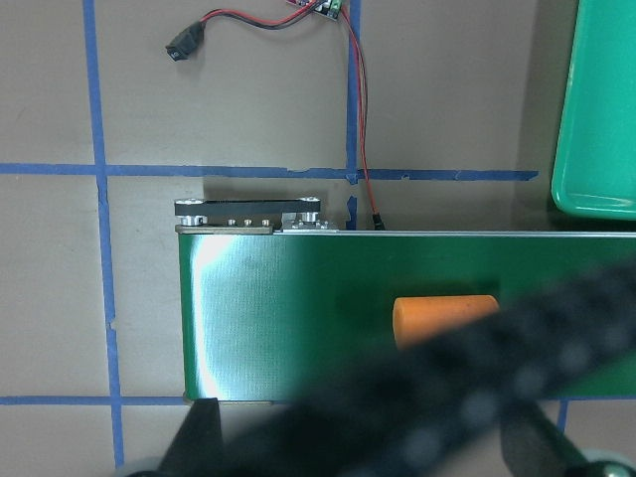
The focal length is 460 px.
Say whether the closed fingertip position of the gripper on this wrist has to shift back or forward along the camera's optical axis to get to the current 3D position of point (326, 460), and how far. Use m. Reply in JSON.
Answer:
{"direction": "back", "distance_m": 0.020}

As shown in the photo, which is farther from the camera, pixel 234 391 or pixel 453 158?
pixel 453 158

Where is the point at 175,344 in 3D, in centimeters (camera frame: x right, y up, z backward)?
(-14.8, -10.6, -47.1)

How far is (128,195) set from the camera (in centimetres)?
44.1

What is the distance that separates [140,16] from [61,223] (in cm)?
20.7

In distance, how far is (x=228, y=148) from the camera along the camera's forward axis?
43.7 cm

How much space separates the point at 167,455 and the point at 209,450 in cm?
2.1

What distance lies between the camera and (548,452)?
0.370 feet

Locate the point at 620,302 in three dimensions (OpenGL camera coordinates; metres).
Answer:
(0.175, -0.036, -0.268)

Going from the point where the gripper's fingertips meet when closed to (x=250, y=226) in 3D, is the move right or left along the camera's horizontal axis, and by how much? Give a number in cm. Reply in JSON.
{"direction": "left", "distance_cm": 7.1}

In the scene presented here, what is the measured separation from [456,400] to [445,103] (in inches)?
13.01

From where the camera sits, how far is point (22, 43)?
16.27 inches

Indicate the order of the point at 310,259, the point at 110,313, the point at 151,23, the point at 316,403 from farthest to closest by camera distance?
the point at 110,313
the point at 151,23
the point at 310,259
the point at 316,403

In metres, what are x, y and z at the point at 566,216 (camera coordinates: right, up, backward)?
(0.246, 0.024, -0.461)

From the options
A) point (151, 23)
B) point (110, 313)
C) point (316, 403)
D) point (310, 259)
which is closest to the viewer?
point (316, 403)

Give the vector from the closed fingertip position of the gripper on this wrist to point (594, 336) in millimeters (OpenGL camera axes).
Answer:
(137, 5, -91)

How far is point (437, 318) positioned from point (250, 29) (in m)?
0.304

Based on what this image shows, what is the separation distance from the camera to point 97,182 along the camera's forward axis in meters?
0.438

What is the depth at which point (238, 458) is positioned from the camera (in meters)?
0.139

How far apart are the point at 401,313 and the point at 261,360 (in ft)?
0.420

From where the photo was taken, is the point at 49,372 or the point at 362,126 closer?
the point at 362,126

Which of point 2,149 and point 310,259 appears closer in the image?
point 310,259

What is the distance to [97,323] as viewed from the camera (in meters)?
0.464

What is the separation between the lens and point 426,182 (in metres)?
0.450

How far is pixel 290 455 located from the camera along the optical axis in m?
0.140

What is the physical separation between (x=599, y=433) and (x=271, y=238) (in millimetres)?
430

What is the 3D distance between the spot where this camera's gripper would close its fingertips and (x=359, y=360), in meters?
0.251
